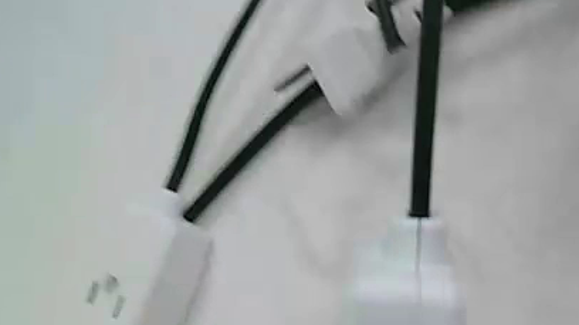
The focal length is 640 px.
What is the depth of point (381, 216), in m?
0.17
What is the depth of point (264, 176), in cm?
19.1
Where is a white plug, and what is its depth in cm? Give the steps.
Position in the image: (131, 303)
Edge pixels: (96, 263), (189, 304)
Size in the image = sqrt((189 - 96)^2 + (304 - 263)^2) = 102 px
Real size: about 3.2 cm
Depth = focal length * real size / size in the image = 640 * 3.2 / 102 = 20.1 cm
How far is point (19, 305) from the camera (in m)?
0.25
